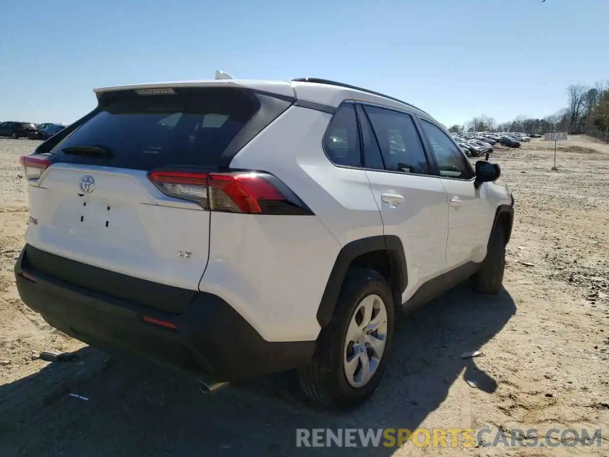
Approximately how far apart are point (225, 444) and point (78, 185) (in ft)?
5.11

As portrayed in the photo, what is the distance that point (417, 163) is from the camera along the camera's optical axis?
3.42m

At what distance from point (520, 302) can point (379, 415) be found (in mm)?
2795

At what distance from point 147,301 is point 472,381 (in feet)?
7.67

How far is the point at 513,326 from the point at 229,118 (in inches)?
133

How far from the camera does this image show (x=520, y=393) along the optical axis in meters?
3.08

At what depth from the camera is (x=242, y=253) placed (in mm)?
1986

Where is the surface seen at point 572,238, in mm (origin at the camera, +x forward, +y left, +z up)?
(7811, -4575, -166)

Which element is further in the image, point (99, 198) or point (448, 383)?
point (448, 383)

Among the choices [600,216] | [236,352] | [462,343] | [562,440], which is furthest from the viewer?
[600,216]

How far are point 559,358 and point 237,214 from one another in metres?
3.01

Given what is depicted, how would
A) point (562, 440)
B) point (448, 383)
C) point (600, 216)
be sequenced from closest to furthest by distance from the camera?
point (562, 440) → point (448, 383) → point (600, 216)

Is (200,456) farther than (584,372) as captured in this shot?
No

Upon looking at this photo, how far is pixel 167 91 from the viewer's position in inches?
95.3

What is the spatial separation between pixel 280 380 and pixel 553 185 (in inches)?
715

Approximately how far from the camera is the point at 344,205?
2422 mm

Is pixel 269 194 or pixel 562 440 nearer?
pixel 269 194

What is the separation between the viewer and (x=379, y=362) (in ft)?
9.63

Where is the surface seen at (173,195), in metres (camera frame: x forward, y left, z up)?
(2.03, 0.58, 0.15)

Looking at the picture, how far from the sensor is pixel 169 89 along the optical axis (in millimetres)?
2408

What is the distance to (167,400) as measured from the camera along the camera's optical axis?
2806 mm

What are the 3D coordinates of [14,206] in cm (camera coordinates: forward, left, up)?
(821, 519, 39)

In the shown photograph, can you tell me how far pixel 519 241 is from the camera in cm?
754
